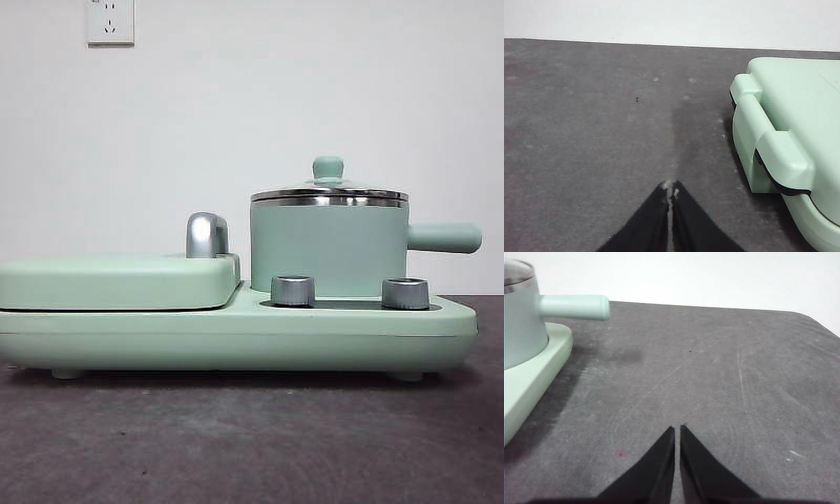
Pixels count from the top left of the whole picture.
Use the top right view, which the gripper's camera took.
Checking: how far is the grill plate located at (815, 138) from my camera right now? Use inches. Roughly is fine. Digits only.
9
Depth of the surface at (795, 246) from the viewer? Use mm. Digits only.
259
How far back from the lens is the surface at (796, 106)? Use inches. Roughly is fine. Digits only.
11
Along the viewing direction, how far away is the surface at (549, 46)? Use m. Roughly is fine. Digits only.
0.65
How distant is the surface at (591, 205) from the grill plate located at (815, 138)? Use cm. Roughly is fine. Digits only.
20
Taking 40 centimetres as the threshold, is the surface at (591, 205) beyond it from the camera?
No.
